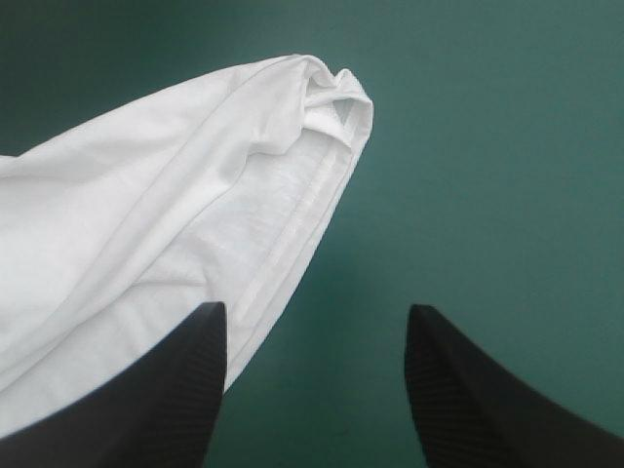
Q1. Distance from the end of the fingers to the white cloth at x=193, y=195, please. Use cm. Digits only.
A1. 20.7

